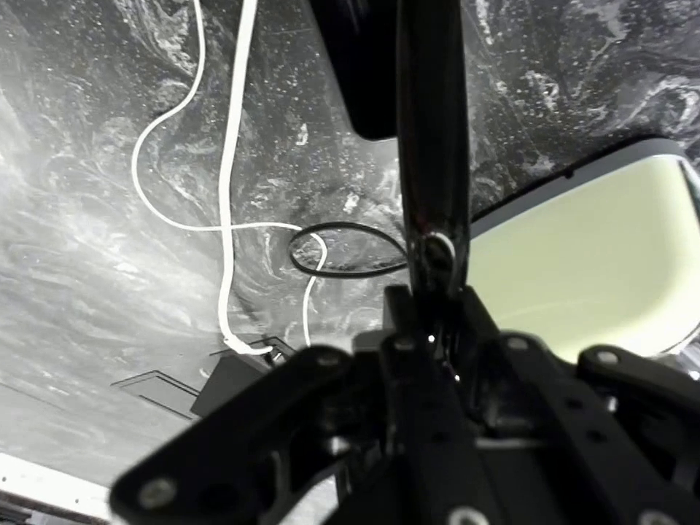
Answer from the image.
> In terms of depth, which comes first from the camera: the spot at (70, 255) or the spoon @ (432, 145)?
the spoon @ (432, 145)
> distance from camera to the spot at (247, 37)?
38.6cm
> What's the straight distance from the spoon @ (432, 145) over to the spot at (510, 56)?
27.1cm
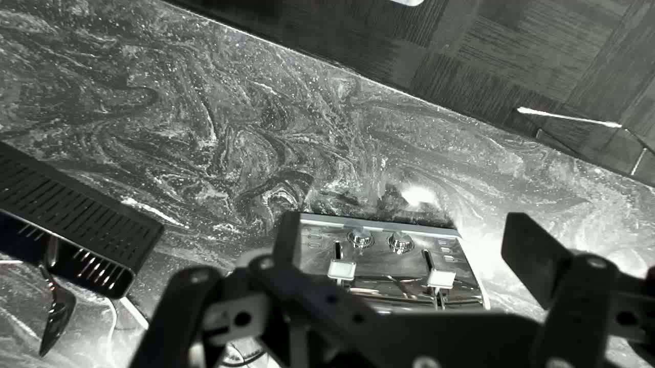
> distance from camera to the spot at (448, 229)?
59.2cm
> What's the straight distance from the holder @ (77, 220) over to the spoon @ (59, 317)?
11.7cm
